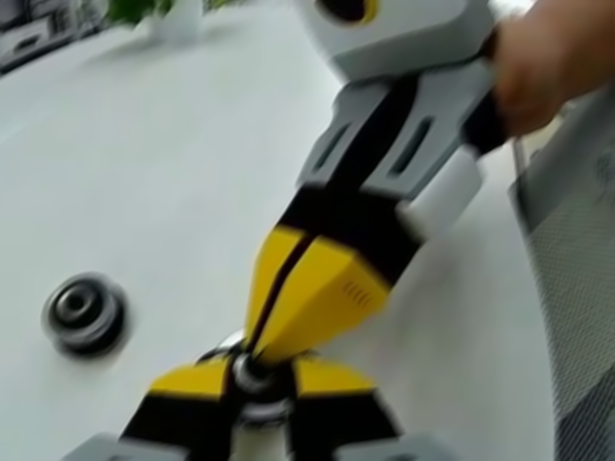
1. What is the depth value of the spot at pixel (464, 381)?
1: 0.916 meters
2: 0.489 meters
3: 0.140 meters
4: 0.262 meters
3
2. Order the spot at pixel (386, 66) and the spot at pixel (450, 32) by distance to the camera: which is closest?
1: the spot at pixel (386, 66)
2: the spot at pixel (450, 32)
2
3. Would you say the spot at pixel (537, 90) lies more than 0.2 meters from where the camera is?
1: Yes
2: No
2
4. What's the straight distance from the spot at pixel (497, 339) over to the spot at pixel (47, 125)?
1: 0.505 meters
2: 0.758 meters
1
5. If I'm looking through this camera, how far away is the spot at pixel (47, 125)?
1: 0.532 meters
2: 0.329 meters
2
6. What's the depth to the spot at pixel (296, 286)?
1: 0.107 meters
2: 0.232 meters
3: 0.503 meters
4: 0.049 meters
1
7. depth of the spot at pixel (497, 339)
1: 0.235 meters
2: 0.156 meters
2
